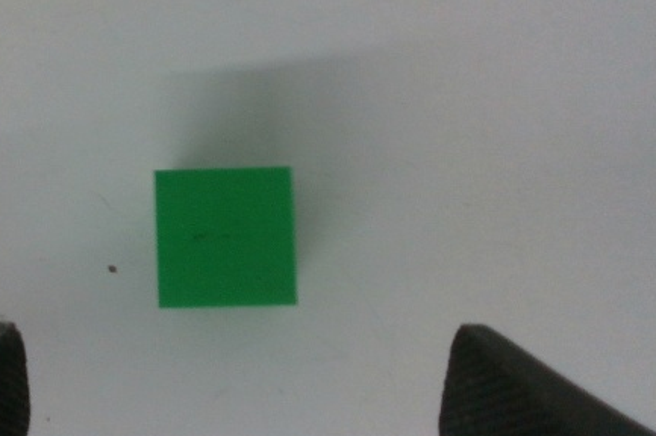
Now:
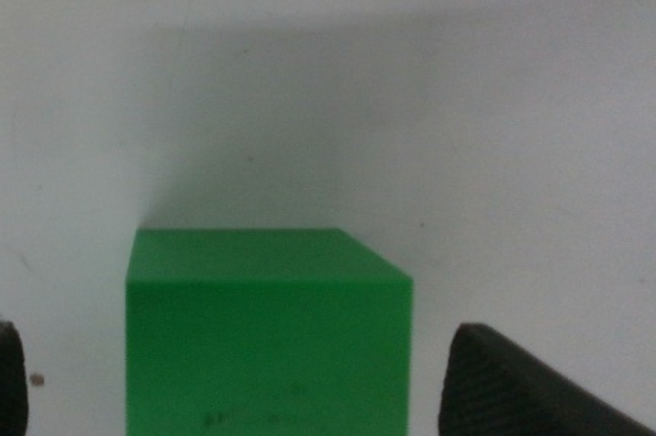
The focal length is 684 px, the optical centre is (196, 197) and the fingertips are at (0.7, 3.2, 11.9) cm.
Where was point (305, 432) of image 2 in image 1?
[244, 245]
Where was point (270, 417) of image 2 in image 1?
[224, 234]
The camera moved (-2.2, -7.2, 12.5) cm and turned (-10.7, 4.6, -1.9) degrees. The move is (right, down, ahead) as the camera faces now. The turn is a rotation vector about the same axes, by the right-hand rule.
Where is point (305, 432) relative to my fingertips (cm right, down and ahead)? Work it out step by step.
Same point in image 1: (244, 245)
Lens distortion: small
Corrected for the turn = (244, 245) rotated by (10.7, -4.6, 1.9) degrees = (189, 117)
Shift in y = 117 - 432 = -315 px
Pixels from centre = 117 - 197 = -80 px
Depth = (focal length * move down - pixels from centre * move ahead) / shift = (684 * (-7.2) - (-80) * 12.5) / (-315) = (-4924.8 - (-1000)) / (-315) = -3924.8 / (-315) = 12.5 cm
Right of the camera = (x - centre x) * depth / focal length = (305 - 196) * 12.5 / 684 = 2.0 cm
Down from the camera = (y - centre y) * depth / focal length = (432 - 197) * 12.5 / 684 = 4.3 cm
From the fingertips = (right, down, depth) - fingertips = (2.0, 4.3, 12.5) - (0.7, 3.2, 11.9) = (1.3, 1.1, 0.6) cm
Would closing now pinch that exact spot? maybe
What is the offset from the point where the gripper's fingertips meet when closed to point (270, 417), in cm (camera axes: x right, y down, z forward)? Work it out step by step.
Same point in image 1: (224, 234)
Lens distortion: small
Corrected for the turn = (224, 234) rotated by (10.7, -4.6, 1.9) degrees = (170, 106)
Shift in y = 106 - 417 = -311 px
Pixels from centre = 106 - 197 = -91 px
Depth = (focal length * move down - pixels from centre * move ahead) / shift = (684 * (-7.2) - (-91) * 12.5) / (-311) = (-4924.8 - (-1137.5)) / (-311) = -3787.3 / (-311) = 12.2 cm
Right of the camera = (x - centre x) * depth / focal length = (270 - 196) * 12.2 / 684 = 1.3 cm
Down from the camera = (y - centre y) * depth / focal length = (417 - 197) * 12.2 / 684 = 3.9 cm
From the fingertips = (right, down, depth) - fingertips = (1.3, 3.9, 12.2) - (0.7, 3.2, 11.9) = (0.6, 0.7, 0.3) cm
Would closing now pinch that exact spot? yes
